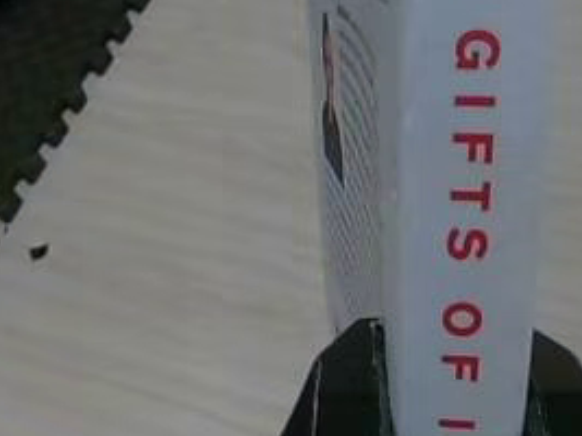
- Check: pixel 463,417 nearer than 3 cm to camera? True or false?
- False.
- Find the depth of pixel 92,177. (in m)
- 1.028 m.
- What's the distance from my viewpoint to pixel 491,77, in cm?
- 6.7 cm.
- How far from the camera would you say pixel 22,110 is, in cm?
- 109.2 cm.
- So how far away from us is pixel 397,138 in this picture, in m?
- 0.069 m.
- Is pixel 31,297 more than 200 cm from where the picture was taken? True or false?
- False.
